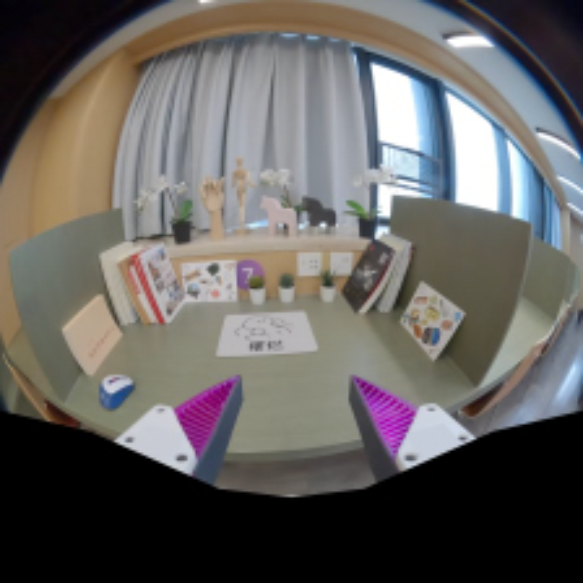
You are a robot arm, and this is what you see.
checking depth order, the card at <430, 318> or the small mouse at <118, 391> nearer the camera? The small mouse.
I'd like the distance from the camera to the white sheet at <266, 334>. 62.8 cm.
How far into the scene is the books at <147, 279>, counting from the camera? 58.8 cm.
